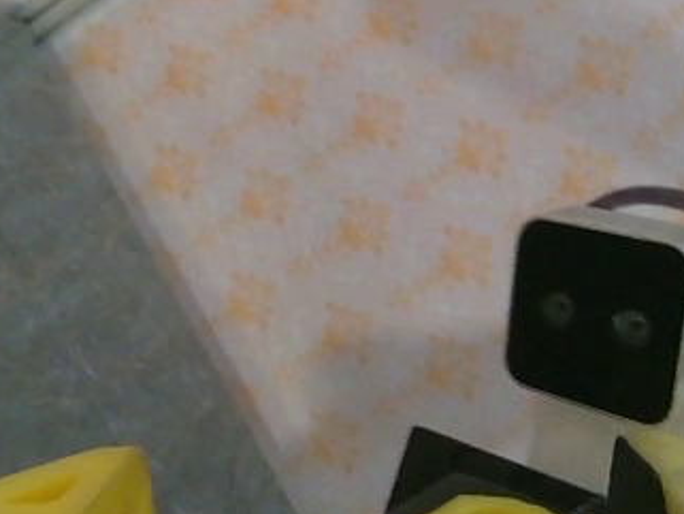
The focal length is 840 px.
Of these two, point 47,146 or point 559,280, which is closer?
point 559,280

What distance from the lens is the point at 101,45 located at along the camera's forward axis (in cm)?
81.0

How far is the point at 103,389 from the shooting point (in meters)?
0.560

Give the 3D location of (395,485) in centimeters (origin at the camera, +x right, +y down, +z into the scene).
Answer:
(1.3, 5.5, 21.0)

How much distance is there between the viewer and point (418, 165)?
734 mm

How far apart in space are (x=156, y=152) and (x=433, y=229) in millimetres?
275

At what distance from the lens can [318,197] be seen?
75.8 cm

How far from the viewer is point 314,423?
762 millimetres

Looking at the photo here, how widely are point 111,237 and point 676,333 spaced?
570 mm

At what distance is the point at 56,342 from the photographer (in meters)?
0.543

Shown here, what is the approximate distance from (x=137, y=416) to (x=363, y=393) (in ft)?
0.762

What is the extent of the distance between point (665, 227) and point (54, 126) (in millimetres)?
613

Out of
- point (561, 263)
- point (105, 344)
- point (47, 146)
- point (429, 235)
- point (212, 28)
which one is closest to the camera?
point (561, 263)

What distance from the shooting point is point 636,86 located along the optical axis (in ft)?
2.245

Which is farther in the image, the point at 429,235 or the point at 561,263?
the point at 429,235

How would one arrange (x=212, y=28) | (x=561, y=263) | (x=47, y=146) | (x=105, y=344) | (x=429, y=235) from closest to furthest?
(x=561, y=263), (x=105, y=344), (x=47, y=146), (x=429, y=235), (x=212, y=28)

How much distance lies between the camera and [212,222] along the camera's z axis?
0.786 metres

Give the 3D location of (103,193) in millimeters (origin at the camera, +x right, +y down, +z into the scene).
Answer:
(-202, -55, 718)

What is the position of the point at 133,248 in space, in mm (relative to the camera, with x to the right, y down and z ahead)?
(-173, -8, 708)

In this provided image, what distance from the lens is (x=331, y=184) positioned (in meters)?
0.755

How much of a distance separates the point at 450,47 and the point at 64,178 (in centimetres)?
34.2

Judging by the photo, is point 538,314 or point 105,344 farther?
point 105,344

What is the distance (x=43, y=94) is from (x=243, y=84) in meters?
0.175
